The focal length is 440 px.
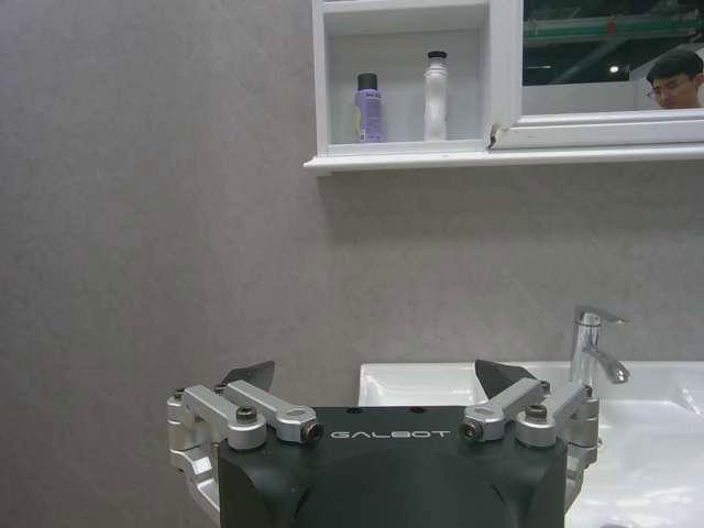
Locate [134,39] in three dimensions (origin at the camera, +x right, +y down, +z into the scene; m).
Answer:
(-0.398, -0.420, 0.779)

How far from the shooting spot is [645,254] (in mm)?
770

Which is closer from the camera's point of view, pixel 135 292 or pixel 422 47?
pixel 422 47

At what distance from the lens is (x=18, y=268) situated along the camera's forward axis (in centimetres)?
85.0

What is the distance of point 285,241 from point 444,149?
33.2 cm

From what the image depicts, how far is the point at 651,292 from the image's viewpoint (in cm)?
77.9

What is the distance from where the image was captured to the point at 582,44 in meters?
0.660

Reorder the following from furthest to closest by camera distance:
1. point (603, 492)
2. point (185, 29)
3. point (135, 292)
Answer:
point (135, 292), point (185, 29), point (603, 492)

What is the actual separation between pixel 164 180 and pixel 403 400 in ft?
1.969

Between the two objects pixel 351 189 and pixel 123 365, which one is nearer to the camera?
pixel 351 189

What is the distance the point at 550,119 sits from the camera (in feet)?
2.118

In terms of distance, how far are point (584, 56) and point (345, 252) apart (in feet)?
1.640

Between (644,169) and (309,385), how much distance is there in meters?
0.726

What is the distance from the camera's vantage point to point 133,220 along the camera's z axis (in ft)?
2.704

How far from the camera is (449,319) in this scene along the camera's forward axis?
0.810m

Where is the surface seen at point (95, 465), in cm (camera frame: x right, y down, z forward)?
(-54.6, 41.4, 90.4)

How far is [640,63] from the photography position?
2.170ft

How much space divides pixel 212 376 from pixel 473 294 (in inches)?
20.99

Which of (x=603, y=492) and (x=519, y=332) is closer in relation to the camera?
(x=603, y=492)

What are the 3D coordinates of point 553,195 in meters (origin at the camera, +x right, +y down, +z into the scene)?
(0.356, -0.133, 0.766)

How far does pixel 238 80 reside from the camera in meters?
0.778

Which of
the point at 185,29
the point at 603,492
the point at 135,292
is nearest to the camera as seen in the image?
the point at 603,492

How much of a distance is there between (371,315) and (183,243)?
1.260 feet
